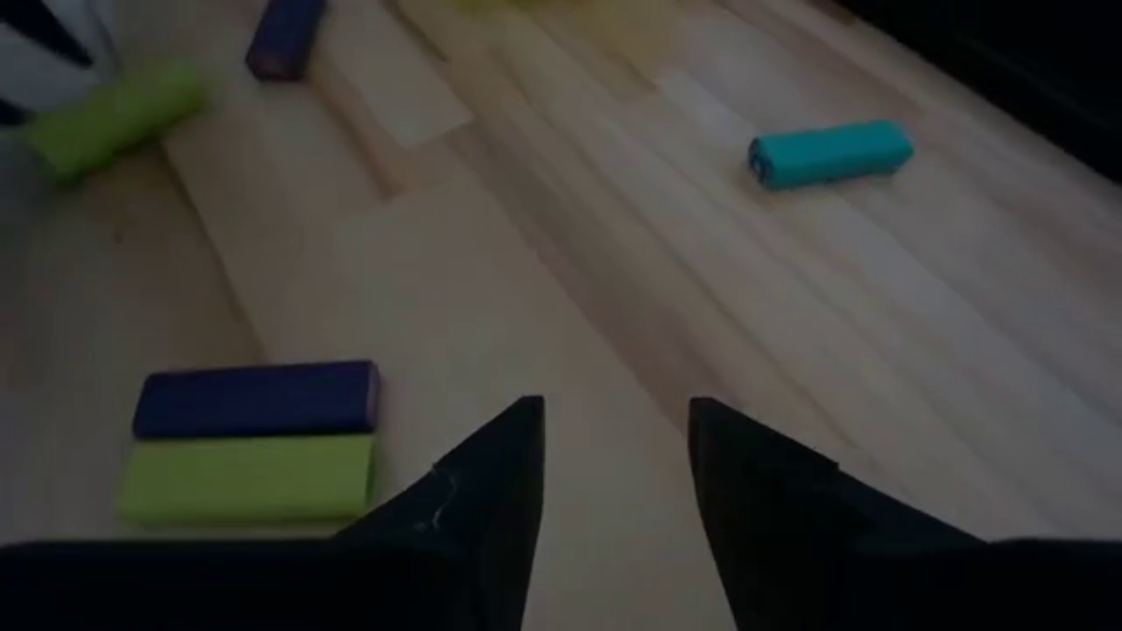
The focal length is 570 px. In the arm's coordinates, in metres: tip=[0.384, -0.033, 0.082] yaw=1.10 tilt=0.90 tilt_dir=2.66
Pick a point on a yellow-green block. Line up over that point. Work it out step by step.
Yellow-green block: pixel (228, 481)
Spot straight below the gripper: (594, 519)
Offset right in the picture ≈ -0.115 m
Offset up in the picture ≈ 0.006 m
Picture right, in the arm's axes = (cos(yaw), sin(yaw)) = (cos(1.10), sin(1.10)) = (0.454, 0.891)
Picture up, in the arm's axes = (-sin(yaw), cos(yaw)) = (-0.891, 0.454)
Move = offset right × picture right + offset up × picture up = -0.115 × (0.454, 0.891) + 0.006 × (-0.891, 0.454) = (-0.058, -0.100) m
Target = tip + move = (0.384, -0.033) + (-0.058, -0.100) = (0.326, -0.133) m
Distance to move = √((-0.058)² + (-0.100)²) = 0.116 m
Lined up to begin with (within 0.02 m)? 0.116 ≥ 0.02, so no
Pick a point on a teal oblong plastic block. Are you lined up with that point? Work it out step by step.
Teal oblong plastic block: pixel (800, 158)
Spot straight below the gripper: (594, 519)
Offset right in the picture ≈ 0.100 m
Offset up in the picture ≈ 0.161 m
Picture right, in the arm's axes = (cos(yaw), sin(yaw)) = (cos(1.10), sin(1.10)) = (0.454, 0.891)
Picture up, in the arm's axes = (-sin(yaw), cos(yaw)) = (-0.891, 0.454)
Move = offset right × picture right + offset up × picture up = 0.100 × (0.454, 0.891) + 0.161 × (-0.891, 0.454) = (-0.098, 0.162) m
Target = tip + move = (0.384, -0.033) + (-0.098, 0.162) = (0.286, 0.129) m
Distance to move = √((-0.098)² + 0.162²) = 0.189 m
Lined up (within 0.02 m)? 0.189 ≥ 0.02, so no
